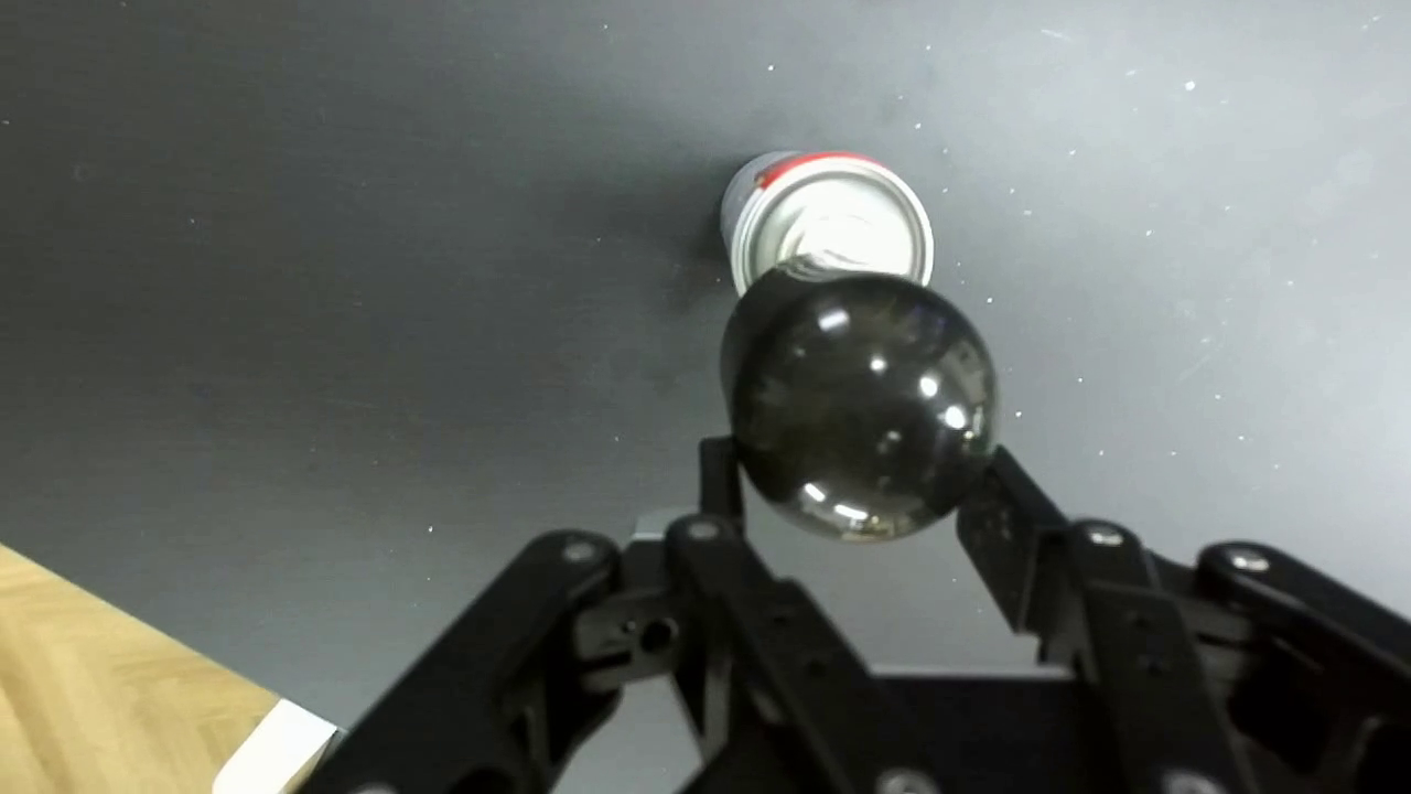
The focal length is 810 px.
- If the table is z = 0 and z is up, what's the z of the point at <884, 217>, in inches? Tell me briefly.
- The point at <884, 217> is 5.7 inches above the table.
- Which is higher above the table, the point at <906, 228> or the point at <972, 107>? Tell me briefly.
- The one that's higher is the point at <906, 228>.
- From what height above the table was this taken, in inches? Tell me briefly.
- The camera is 13.9 inches above the table.
